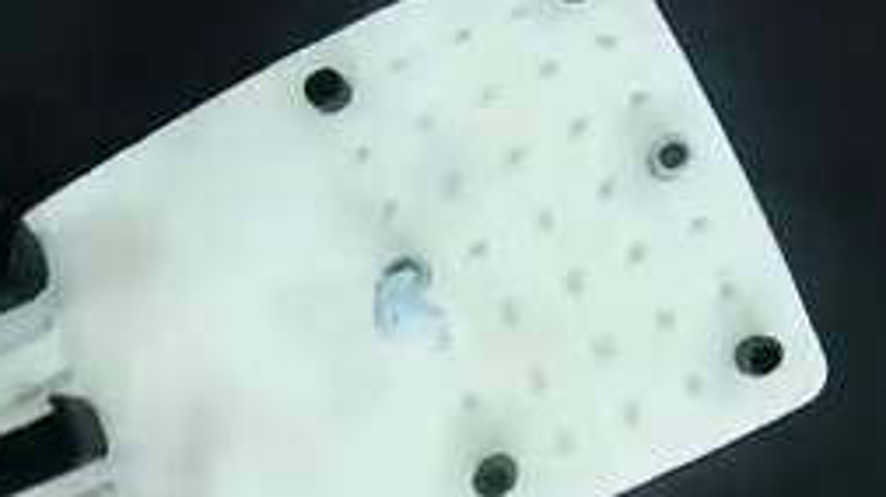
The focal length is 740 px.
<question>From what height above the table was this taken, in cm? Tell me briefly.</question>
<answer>It's 21.3 cm up.</answer>
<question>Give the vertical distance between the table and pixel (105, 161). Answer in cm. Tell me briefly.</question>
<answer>It's 0.0 cm up.</answer>
